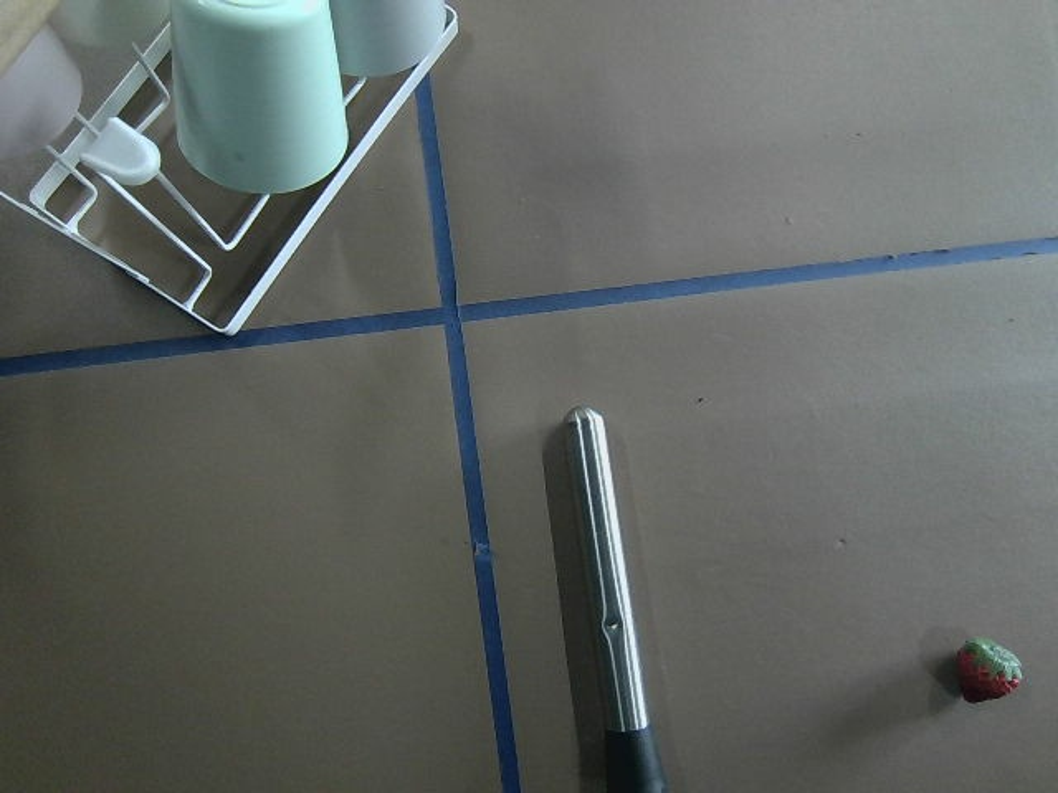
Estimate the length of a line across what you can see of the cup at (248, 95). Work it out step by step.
Real size ≈ 6.8 cm
Opposite edges: (174, 98), (341, 92)
Size in pixels = √((341 - 174)² + (98 - 92)²) = 167 px
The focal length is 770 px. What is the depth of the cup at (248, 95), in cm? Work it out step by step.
Depth = focal length · real size / size in pixels = 770 · 6.8 / 167 = 31.4 cm
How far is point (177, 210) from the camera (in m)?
0.430
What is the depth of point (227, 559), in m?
0.416
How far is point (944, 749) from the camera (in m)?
0.433
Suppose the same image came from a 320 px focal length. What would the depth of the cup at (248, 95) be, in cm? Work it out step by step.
Depth = focal length · real size / size in pixels = 320 · 6.8 / 167 = 13.0 cm
